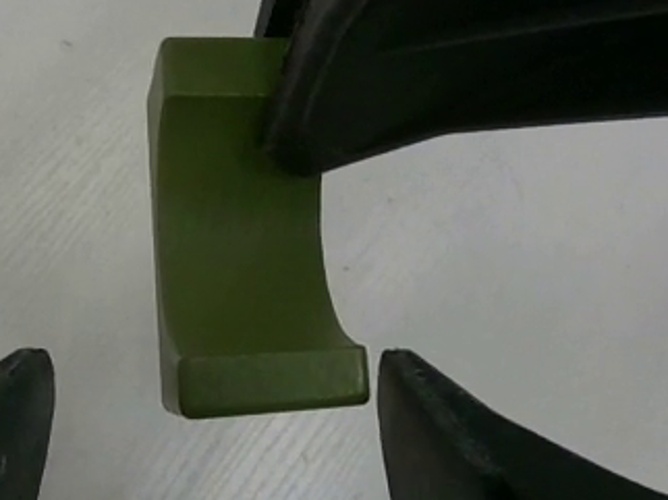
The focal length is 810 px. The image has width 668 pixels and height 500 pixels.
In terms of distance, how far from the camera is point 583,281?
0.361 meters

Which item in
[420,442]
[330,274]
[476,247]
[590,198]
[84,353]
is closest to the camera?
[420,442]

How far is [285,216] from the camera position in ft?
0.498

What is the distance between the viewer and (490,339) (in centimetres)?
33.7

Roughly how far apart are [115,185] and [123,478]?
0.105 meters

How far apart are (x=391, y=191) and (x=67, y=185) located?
0.129m

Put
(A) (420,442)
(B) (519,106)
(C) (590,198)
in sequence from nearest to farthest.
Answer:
1. (A) (420,442)
2. (B) (519,106)
3. (C) (590,198)

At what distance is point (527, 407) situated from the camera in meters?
0.336

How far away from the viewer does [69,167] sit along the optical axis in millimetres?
287

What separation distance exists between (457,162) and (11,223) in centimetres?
18.4

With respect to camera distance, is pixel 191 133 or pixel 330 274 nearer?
pixel 191 133

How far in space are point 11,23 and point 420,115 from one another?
0.207 meters

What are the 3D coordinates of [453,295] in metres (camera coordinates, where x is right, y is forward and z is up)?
(0.048, 0.336, -0.019)

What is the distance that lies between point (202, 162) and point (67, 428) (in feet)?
0.509

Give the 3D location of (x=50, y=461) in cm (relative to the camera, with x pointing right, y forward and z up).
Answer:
(-9.5, 26.0, -7.1)

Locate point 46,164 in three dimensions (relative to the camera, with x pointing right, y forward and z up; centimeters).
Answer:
(-10.4, 28.4, 3.1)

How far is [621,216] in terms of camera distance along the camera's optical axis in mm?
377

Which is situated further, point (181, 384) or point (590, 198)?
point (590, 198)

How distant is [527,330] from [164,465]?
0.161 meters

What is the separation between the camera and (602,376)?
353 mm

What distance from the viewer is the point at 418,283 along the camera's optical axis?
33.1 cm

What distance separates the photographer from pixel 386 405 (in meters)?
0.148

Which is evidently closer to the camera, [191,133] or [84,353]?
[191,133]
